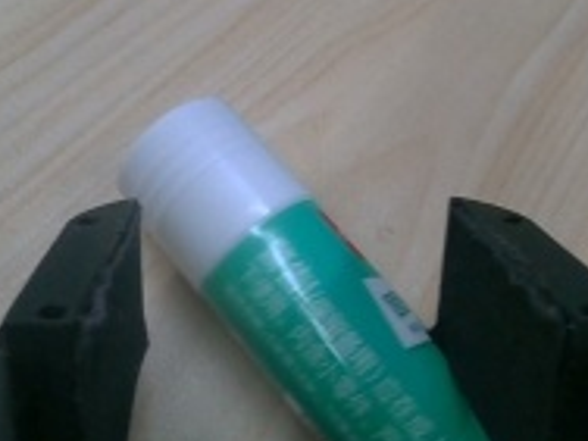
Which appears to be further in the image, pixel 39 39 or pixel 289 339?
pixel 39 39

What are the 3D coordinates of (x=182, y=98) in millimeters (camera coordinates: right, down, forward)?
(-25, -27, 149)

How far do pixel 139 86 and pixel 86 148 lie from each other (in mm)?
20

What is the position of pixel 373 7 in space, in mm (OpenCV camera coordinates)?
(20, -54, 174)

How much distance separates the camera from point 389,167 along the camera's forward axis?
152mm

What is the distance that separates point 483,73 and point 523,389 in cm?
11.0

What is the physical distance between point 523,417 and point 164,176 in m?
0.057

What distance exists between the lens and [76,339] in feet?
0.225

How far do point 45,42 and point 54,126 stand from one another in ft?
0.077

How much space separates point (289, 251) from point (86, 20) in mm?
89

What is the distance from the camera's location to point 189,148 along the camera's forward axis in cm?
9.9

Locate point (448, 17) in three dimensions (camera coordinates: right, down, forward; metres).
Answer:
(0.039, -0.052, 0.178)

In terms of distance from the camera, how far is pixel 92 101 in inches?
5.65

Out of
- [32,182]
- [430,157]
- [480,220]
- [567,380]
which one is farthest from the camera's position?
[430,157]

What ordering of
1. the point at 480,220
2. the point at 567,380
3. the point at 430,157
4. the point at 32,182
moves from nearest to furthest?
the point at 567,380 < the point at 480,220 < the point at 32,182 < the point at 430,157

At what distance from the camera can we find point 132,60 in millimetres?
151

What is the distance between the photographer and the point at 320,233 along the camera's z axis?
9.6 centimetres

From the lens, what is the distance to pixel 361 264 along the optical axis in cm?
9.6

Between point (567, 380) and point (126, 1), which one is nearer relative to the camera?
point (567, 380)

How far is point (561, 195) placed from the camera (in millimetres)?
158

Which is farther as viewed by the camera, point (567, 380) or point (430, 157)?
point (430, 157)

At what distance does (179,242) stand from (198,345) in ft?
0.108

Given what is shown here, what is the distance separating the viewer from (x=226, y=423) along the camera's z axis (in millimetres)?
119
